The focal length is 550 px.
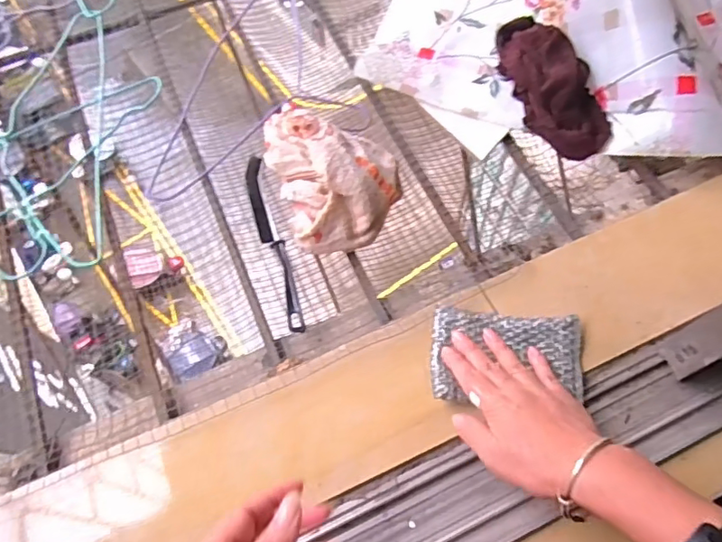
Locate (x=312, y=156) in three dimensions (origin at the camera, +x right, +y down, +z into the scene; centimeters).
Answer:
(-4.7, -11.3, 53.9)

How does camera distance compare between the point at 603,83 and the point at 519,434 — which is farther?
the point at 603,83

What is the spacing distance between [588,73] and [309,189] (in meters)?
0.333

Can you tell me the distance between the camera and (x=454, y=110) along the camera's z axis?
61.6 centimetres

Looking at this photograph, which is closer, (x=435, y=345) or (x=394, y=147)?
(x=435, y=345)

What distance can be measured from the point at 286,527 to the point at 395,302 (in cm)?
26.6

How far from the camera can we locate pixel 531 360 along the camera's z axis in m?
0.475

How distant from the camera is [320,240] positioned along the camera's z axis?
539 millimetres

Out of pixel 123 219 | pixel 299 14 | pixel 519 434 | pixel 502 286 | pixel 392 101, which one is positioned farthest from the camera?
pixel 299 14

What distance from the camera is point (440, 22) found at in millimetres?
679

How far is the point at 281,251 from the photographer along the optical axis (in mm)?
552

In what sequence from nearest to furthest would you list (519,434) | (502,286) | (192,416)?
(519,434), (192,416), (502,286)

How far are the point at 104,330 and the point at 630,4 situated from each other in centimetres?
62.1

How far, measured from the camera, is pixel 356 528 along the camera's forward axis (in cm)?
43.7

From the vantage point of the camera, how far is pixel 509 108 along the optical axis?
0.613 metres

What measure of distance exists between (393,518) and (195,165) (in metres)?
0.421

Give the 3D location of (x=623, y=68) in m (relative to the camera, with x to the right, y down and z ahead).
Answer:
(0.279, -0.215, 0.578)

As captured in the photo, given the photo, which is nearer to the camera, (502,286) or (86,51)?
(502,286)

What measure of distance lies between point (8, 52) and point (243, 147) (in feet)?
1.148

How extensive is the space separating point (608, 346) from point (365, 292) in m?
0.230

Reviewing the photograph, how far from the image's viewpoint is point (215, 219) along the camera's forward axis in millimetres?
590

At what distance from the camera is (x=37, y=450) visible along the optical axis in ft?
1.586

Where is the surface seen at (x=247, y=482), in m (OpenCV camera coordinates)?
(-0.093, 0.175, 0.452)
